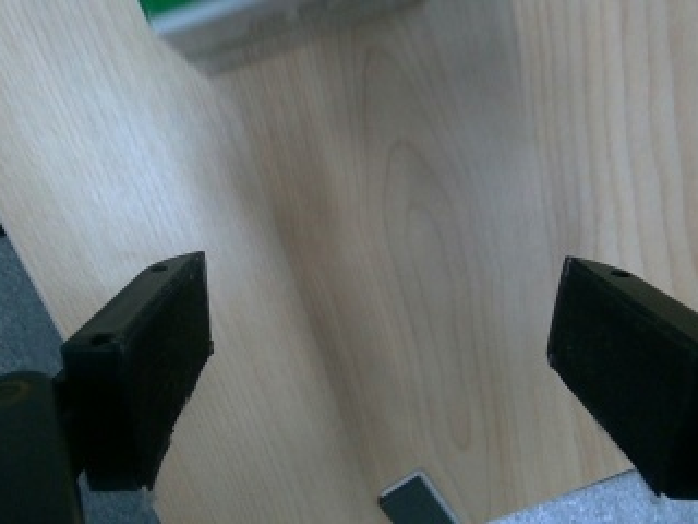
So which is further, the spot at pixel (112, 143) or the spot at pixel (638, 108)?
The spot at pixel (638, 108)
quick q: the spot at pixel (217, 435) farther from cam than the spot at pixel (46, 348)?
No
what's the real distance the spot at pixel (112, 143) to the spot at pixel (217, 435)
11 cm
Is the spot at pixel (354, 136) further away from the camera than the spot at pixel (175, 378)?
Yes
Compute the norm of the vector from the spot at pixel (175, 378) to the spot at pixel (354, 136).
10 cm
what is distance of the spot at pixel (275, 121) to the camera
15 cm
